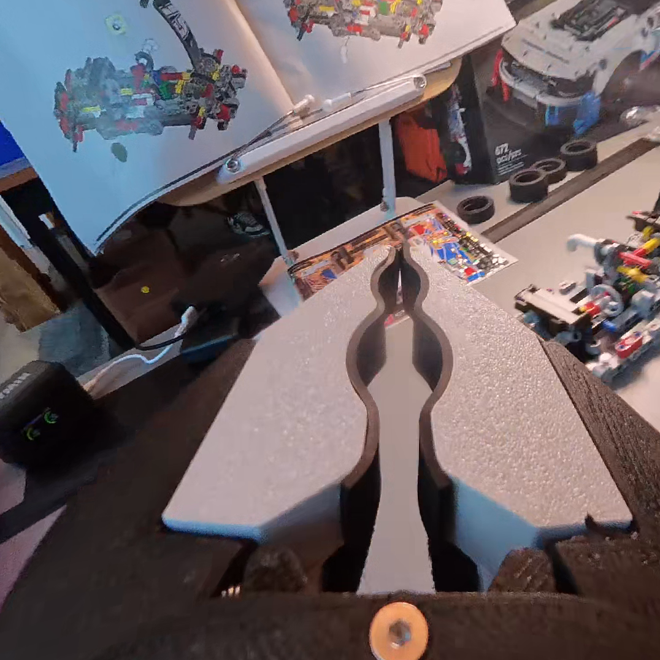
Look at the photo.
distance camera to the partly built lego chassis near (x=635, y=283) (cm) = 33.7
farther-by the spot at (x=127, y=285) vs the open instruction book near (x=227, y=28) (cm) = 151.4
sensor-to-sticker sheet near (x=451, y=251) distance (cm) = 49.9
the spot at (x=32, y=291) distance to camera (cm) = 239.1
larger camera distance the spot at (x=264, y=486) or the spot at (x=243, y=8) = spot at (x=243, y=8)
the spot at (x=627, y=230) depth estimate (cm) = 42.0
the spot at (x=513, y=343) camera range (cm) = 9.2
